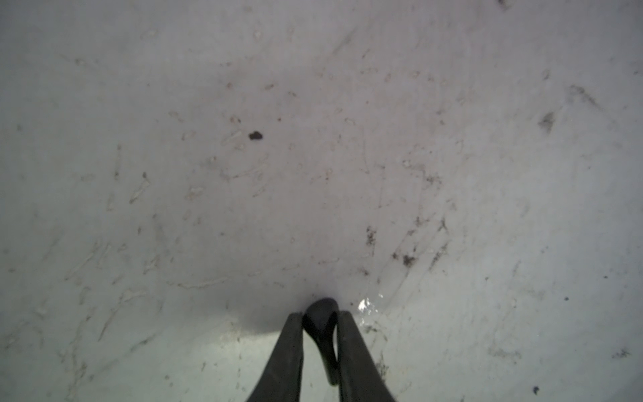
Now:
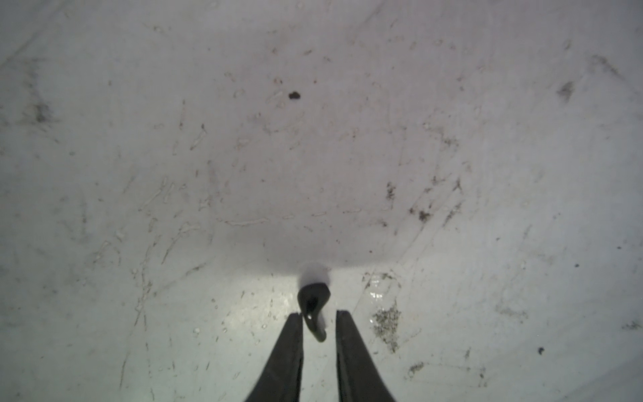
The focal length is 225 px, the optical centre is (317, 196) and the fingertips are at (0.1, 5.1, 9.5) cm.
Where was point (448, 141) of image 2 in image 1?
[430, 179]
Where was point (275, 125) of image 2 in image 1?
[234, 170]
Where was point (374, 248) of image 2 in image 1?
[356, 299]
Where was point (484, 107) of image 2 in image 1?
[466, 141]
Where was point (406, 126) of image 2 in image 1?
[384, 165]
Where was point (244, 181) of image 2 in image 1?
[200, 235]
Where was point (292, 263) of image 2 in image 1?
[261, 325]
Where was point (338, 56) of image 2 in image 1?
[305, 90]
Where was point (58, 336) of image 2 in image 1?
out of view
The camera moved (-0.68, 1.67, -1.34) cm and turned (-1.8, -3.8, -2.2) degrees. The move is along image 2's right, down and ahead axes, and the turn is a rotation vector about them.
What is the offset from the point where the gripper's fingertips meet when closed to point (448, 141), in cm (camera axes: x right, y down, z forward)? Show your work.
In image 1: (430, 179)
Lens distortion: small, but non-square pixels can throw off triangulation
Depth by eye ≈ 10.9 cm
Right of the camera ≈ 6.4 cm
Down from the camera ≈ -2.5 cm
From the fingertips = (right, down, depth) − fingertips = (6.4, -2.5, 10.9) − (0.1, 5.1, 9.5) = (6.3, -7.6, 1.4) cm
Between the fingers? no
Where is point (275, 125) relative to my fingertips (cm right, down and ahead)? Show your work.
In image 1: (234, 170)
Lens distortion: small, but non-square pixels can throw off triangulation
Depth by eye ≈ 10.2 cm
Right of the camera ≈ -1.9 cm
Down from the camera ≈ -3.0 cm
From the fingertips = (right, down, depth) − fingertips = (-1.9, -3.0, 10.2) − (0.1, 5.1, 9.5) = (-2.0, -8.1, 0.7) cm
Between the fingers? no
